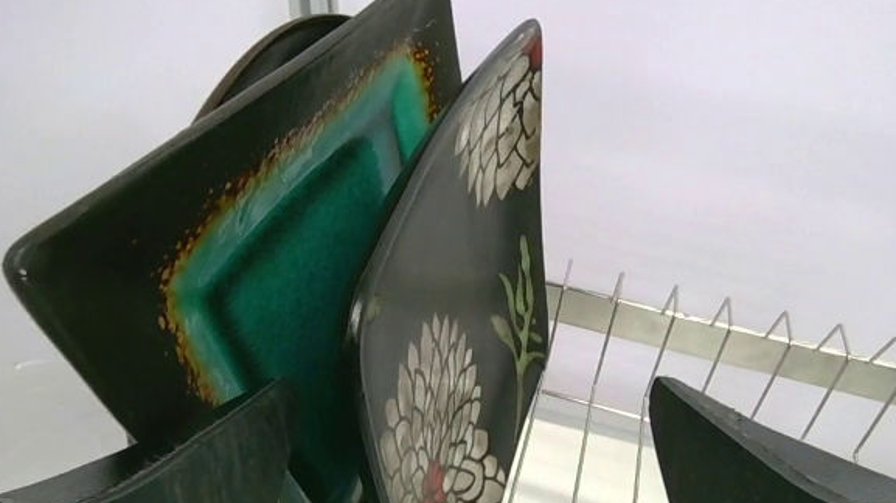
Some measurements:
Q: Which way should the teal-centred dark plate seen at column 272, row 267 be pushed to move it toward the nearest side edge of the photo, left or right?
A: left
Q: If you push the round dark-rimmed plate seen at column 264, row 56 toward the centre of the photo, on which side of it are you, right or left?
A: left
